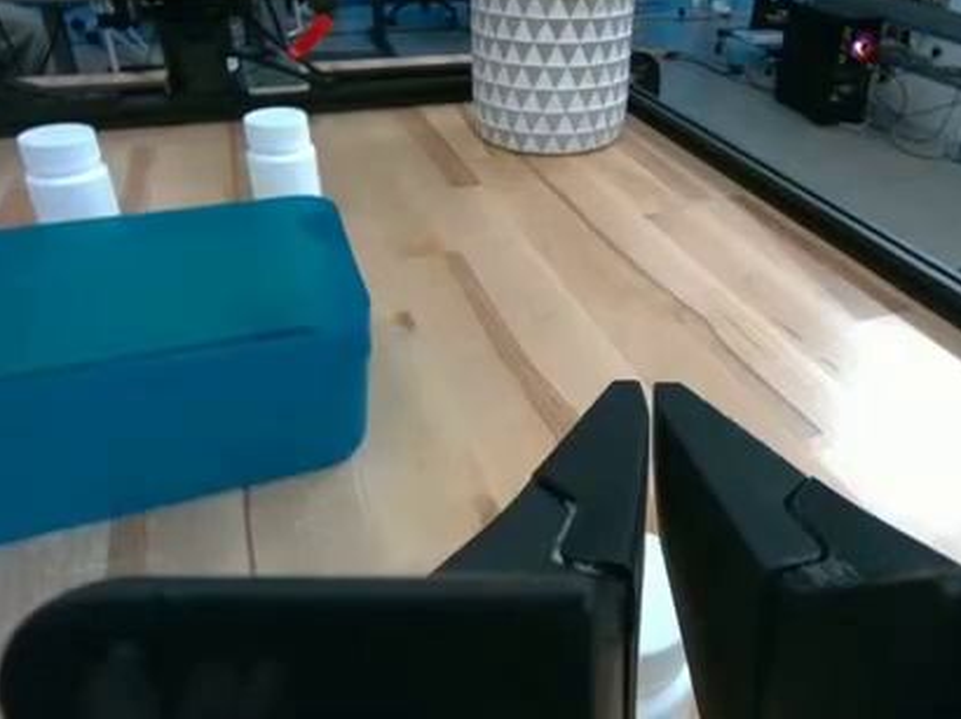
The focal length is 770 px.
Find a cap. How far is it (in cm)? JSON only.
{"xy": [275, 125], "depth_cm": 44.6}
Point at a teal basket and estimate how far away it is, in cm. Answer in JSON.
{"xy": [108, 366], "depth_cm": 24.0}
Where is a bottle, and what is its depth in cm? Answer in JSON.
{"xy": [71, 190], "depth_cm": 41.1}
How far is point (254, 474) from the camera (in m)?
0.288
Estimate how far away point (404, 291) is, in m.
0.424
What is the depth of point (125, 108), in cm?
62.6
